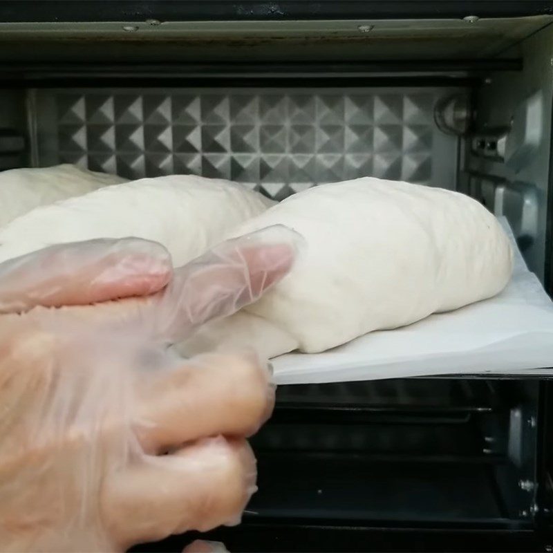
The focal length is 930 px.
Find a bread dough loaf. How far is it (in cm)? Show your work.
Pixel: (368, 266)
Edge pixels: (182, 346), (498, 222)
Apparent size = √((498 - 182)² + (346 - 222)²) = 339 px
Physical size ≈ 15.0 cm
Distance = focal length × physical size / apparent size = 930 × 15.0 / 339 = 41.2 cm
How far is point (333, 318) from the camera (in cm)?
39.8
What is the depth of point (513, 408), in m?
0.47
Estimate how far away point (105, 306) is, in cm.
35.6
